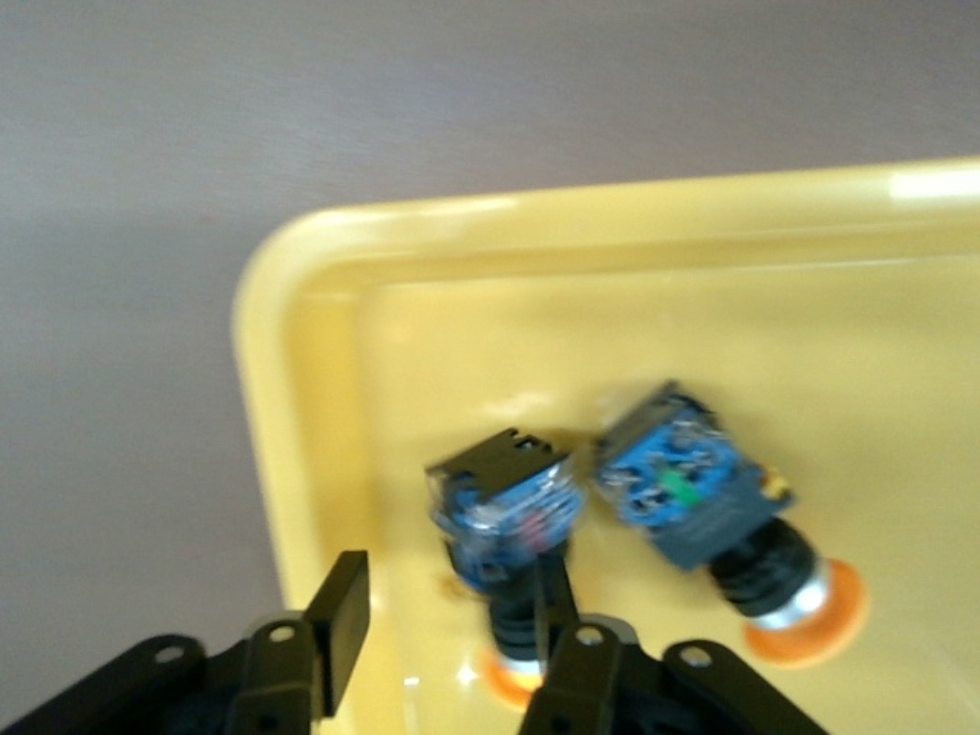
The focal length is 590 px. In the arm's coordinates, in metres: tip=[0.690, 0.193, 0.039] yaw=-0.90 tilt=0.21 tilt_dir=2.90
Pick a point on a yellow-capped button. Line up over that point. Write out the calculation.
Yellow-capped button: at (506, 507)
Going straight down, the gripper lands at: (460, 572)
Error right in the image ≈ 0.014 m
Error up in the image ≈ 0.024 m
Image right, in the arm's axes = (cos(yaw), sin(yaw)) = (cos(-0.90), sin(-0.90)) = (0.622, -0.783)
Image up, in the arm's axes = (-sin(yaw), cos(yaw)) = (0.783, 0.622)
Move = error right × image right + error up × image up = 0.014 × (0.622, -0.783) + 0.024 × (0.783, 0.622) = (0.028, 0.004) m
Goal = tip + move = (0.690, 0.193) + (0.028, 0.004) = (0.718, 0.197) m
Length of the move = √(0.028² + 0.004²) = 0.028 m
Lined up before the move (within 0.02 m)? 0.028 ≥ 0.02, so no
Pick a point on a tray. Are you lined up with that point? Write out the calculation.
Tray: at (689, 322)
Going straight down, the gripper lands at: (460, 572)
Error right in the image ≈ 0.064 m
Error up in the image ≈ 0.069 m
Image right, in the arm's axes = (cos(yaw), sin(yaw)) = (cos(-0.90), sin(-0.90)) = (0.622, -0.783)
Image up, in the arm's axes = (-sin(yaw), cos(yaw)) = (0.783, 0.622)
Move = error right × image right + error up × image up = 0.064 × (0.622, -0.783) + 0.069 × (0.783, 0.622) = (0.094, -0.007) m
Goal = tip + move = (0.690, 0.193) + (0.094, -0.007) = (0.784, 0.186) m
Length of the move = √(0.094² + (-0.007)²) = 0.094 m
Lined up (within 0.02 m)? 0.094 ≥ 0.02, so no
